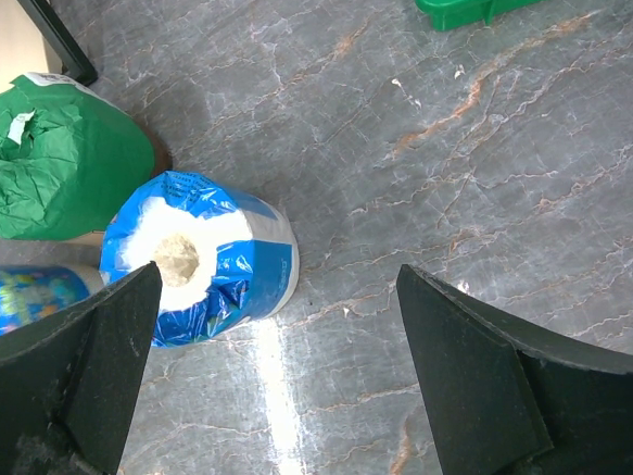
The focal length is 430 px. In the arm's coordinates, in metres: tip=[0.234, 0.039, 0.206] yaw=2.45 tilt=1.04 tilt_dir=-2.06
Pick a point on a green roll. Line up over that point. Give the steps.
Green roll: at (60, 159)
Where the gripper would land: (359, 273)
Error right in the picture ~ -0.180 m
Error up in the picture ~ 0.077 m
Picture right, in the arm's axes = (cos(yaw), sin(yaw)) = (cos(2.45), sin(2.45)) = (-0.770, 0.638)
Picture up, in the arm's axes = (-sin(yaw), cos(yaw)) = (-0.638, -0.770)
Move = error right * picture right + error up * picture up = -0.180 * (-0.770, 0.638) + 0.077 * (-0.638, -0.770) = (0.089, -0.174) m
Goal = tip + move = (0.234, 0.039) + (0.089, -0.174) = (0.323, -0.135) m
Length of the move = sqrt(0.089**2 + (-0.174)**2) = 0.195 m
Lined up before the move (within 0.02 m)? 0.195 >= 0.02, so no
